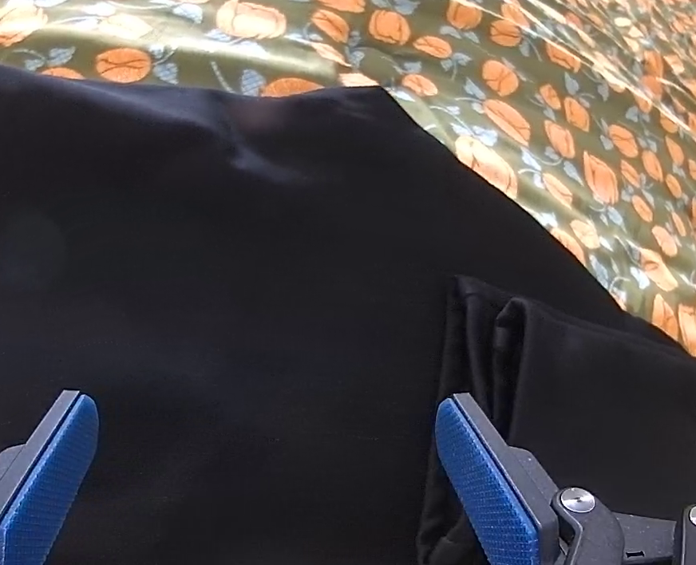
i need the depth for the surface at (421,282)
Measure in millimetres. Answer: 221 mm
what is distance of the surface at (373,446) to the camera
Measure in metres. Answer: 0.181 m
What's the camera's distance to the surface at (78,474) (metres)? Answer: 0.093 m
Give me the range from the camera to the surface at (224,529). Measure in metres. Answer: 0.146 m
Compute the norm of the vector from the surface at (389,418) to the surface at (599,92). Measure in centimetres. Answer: 41.6 cm
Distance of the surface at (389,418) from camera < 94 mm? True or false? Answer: false
